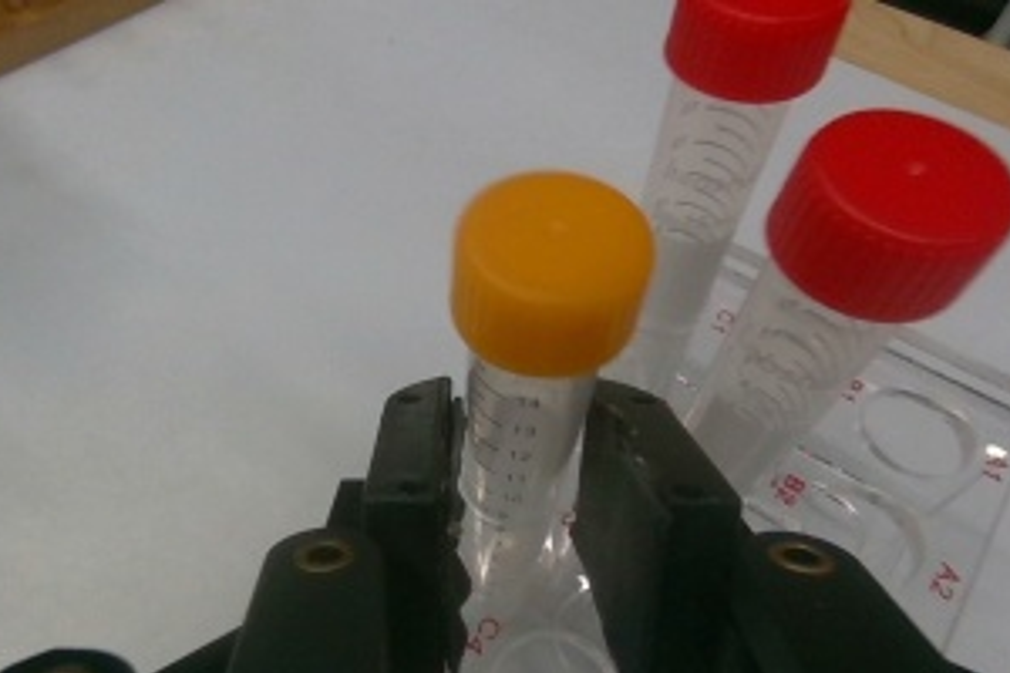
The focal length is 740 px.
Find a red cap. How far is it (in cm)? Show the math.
Position in the image: (890, 220)
Edge pixels: (795, 165), (982, 265)
Size in the image = √((982 - 795)² + (265 - 165)²) = 212 px
Real size ≈ 1.9 cm
Distance = focal length · real size / size in the image = 740 · 1.9 / 212 = 6.6 cm
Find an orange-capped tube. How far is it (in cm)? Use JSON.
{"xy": [553, 233], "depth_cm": 5.9}
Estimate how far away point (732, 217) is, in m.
0.113
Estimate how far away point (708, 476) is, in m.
0.076
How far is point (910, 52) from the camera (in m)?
0.337
